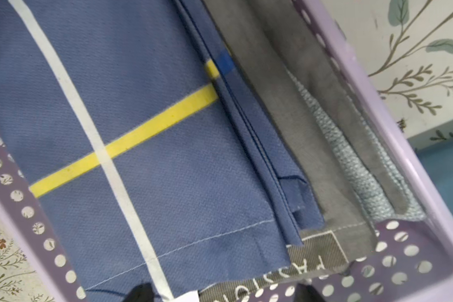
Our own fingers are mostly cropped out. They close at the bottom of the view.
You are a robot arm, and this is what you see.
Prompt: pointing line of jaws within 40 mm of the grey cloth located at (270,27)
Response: no

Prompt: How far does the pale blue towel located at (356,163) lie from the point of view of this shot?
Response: approximately 163 mm

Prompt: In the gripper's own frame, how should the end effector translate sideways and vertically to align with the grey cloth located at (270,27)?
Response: 21 mm right; 73 mm up

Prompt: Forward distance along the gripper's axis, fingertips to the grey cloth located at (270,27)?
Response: approximately 99 mm

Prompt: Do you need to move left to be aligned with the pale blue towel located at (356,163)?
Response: no

